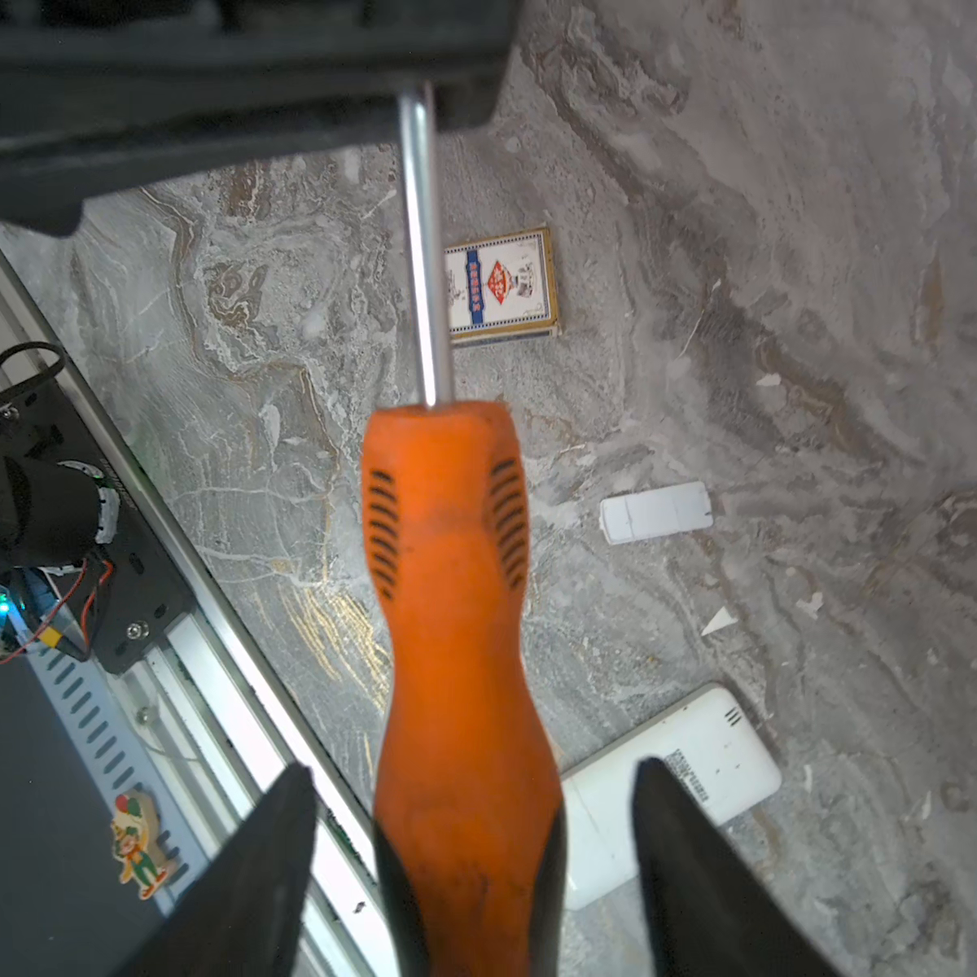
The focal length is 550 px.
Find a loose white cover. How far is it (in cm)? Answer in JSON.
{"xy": [655, 512], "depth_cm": 31.2}
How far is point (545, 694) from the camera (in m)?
0.311
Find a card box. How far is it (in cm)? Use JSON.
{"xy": [500, 284], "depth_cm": 33.0}
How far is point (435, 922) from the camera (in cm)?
7.2
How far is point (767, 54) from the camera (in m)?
0.341
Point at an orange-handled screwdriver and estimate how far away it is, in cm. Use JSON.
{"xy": [452, 609], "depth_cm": 6.9}
